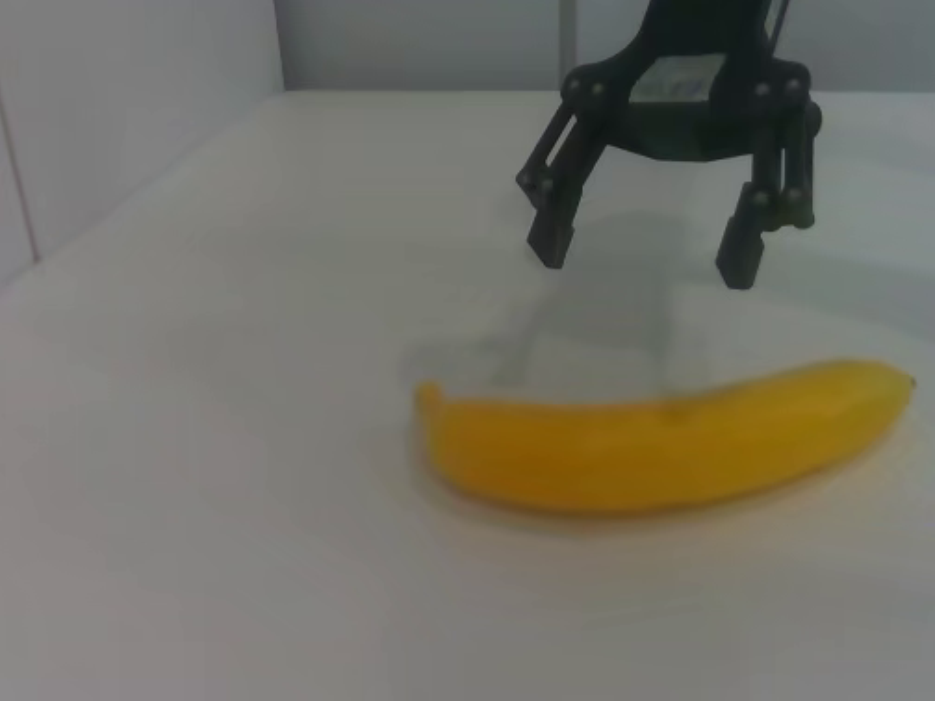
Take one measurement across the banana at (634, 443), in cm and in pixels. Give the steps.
Physical size ≈ 16.9 cm
Opposite edges: (427, 456), (889, 429)
Size in the image = sqrt((889 - 427)^2 + (456 - 429)^2) = 463 px
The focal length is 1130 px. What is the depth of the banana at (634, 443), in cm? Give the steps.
Depth = focal length * physical size / size in the image = 1130 * 16.9 / 463 = 41.2 cm
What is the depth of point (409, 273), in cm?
59.9
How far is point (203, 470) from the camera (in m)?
0.452
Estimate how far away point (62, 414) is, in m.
0.503
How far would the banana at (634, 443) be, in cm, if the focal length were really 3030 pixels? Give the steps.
Depth = focal length * physical size / size in the image = 3030 * 16.9 / 463 = 110.6 cm
